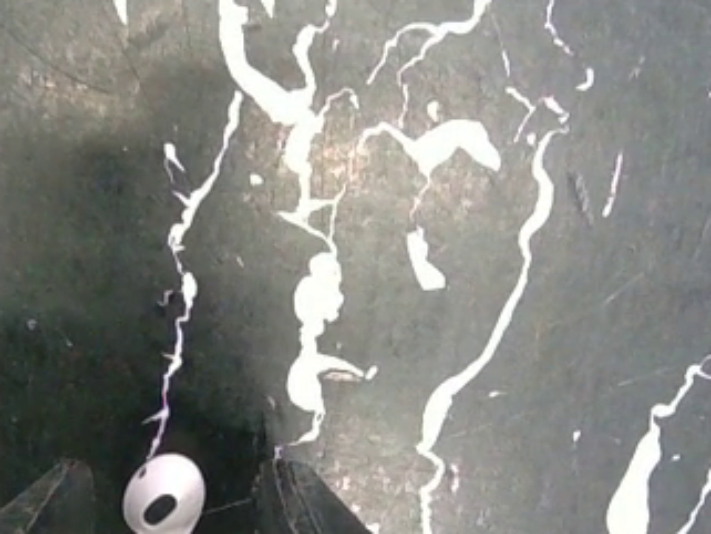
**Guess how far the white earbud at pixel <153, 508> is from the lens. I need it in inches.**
5.7 in

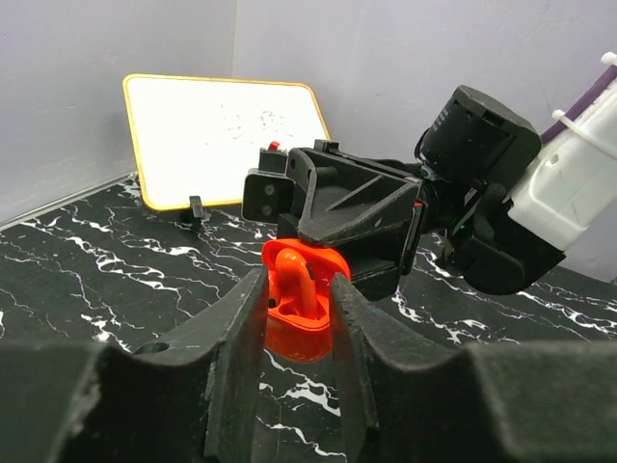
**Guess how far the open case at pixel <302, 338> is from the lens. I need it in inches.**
6.2 in

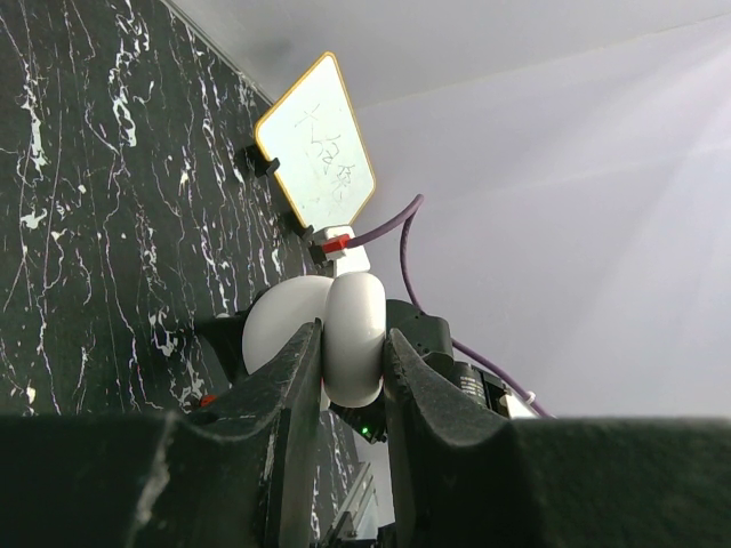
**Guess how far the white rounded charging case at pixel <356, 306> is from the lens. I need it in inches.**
5.5 in

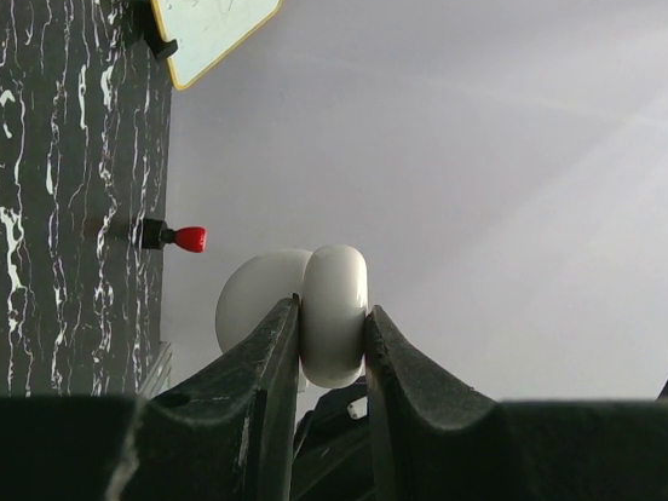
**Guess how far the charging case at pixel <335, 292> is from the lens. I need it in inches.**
5.3 in

